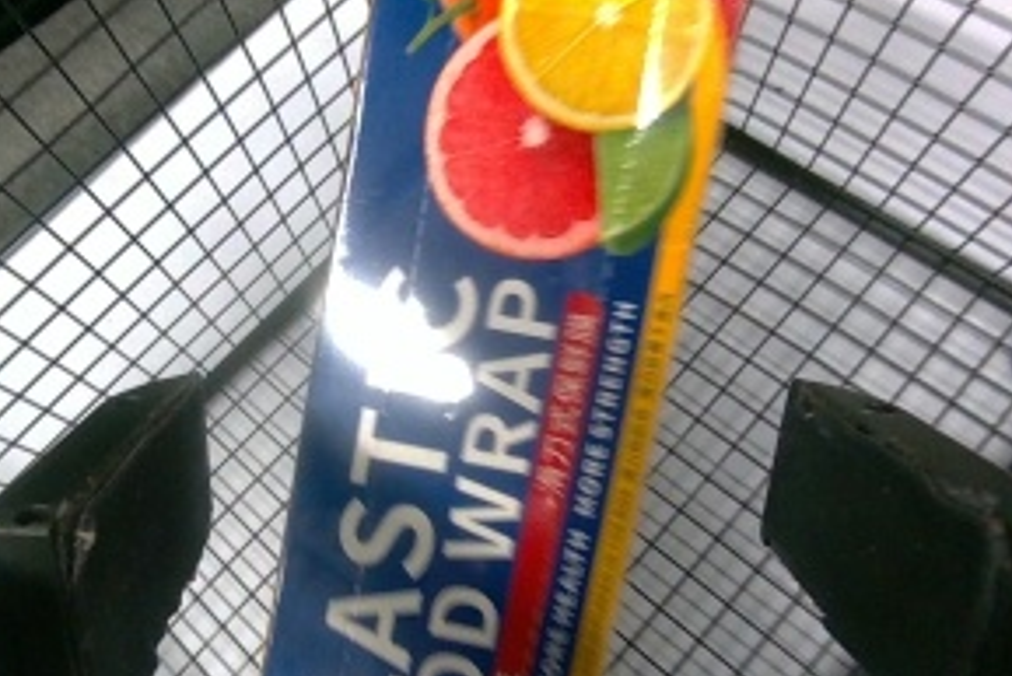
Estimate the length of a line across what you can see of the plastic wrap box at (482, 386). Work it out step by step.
True size ≈ 4.9 cm
Opposite edges: (316, 359), (655, 415)
Apparent size = √((655 − 316)² + (415 − 359)²) = 344 px
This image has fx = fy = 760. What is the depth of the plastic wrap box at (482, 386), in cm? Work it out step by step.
Depth = focal length × true size ÷ apparent size = 760 × 4.9 ÷ 344 = 10.8 cm
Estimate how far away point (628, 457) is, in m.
0.109
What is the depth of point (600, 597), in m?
0.110
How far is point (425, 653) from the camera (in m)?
0.112
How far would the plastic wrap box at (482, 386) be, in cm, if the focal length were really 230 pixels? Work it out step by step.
Depth = focal length × true size ÷ apparent size = 230 × 4.9 ÷ 344 = 3.3 cm
